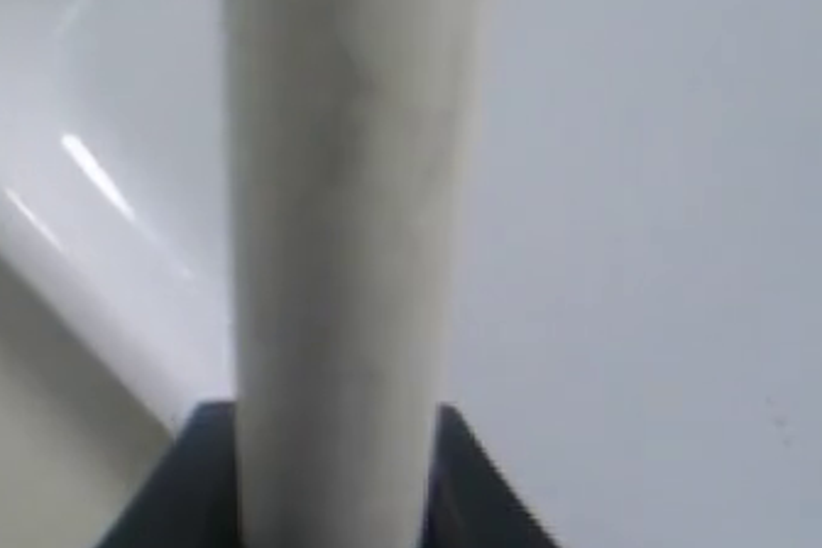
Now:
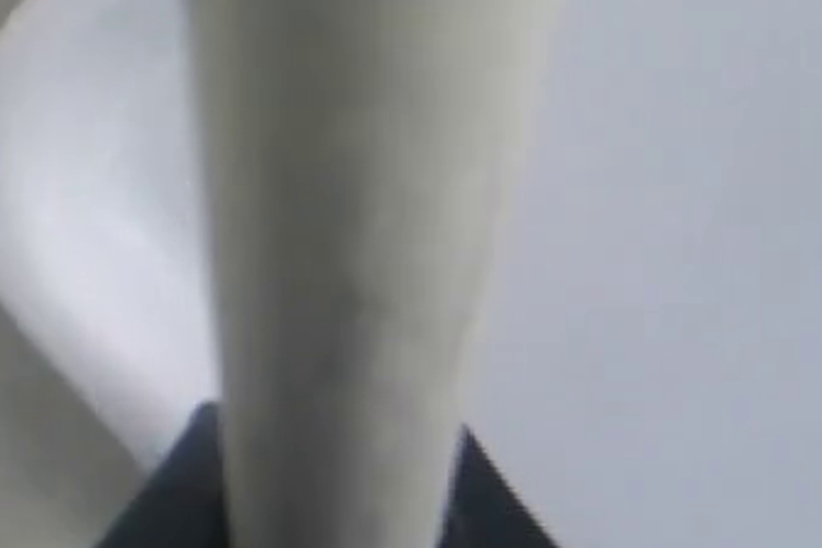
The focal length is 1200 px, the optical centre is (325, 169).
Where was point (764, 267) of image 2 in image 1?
[679, 156]
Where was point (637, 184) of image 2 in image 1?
[555, 81]
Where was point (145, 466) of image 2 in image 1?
[108, 368]
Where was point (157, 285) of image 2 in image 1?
[108, 191]
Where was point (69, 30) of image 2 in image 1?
out of view
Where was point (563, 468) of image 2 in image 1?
[503, 358]
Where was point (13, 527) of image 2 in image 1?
out of view
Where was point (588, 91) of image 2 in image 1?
out of view
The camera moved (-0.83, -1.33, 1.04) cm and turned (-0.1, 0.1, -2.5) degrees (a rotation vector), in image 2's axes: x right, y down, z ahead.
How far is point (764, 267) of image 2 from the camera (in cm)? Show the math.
Match in image 1: (679, 156)
Lens distortion: small
Without the rotation = (679, 156) rotated by (0.1, -0.1, 2.5) degrees = (677, 169)
Shift in y = 169 - 267 = -98 px
Pixels from centre = 169 - 169 = 0 px
Depth = (focal length × move down - pixels from centre × move ahead) / shift = (1200 × (-1.33) - 0 × 1.04) / (-98) = (-1596 - 0) / (-98) = -1596 / (-98) = 16.3 cm
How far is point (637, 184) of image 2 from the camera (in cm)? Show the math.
Match in image 1: (555, 81)
Lens distortion: small
Without the rotation = (555, 81) rotated by (0.1, -0.1, 2.5) degrees = (557, 89)
Shift in y = 89 - 184 = -95 px
Pixels from centre = 89 - 169 = -80 px
Depth = (focal length × move down - pixels from centre × move ahead) / shift = (1200 × (-1.33) - (-80) × 1.04) / (-95) = (-1596 - (-83.2)) / (-95) = -1512.8 / (-95) = 15.9 cm
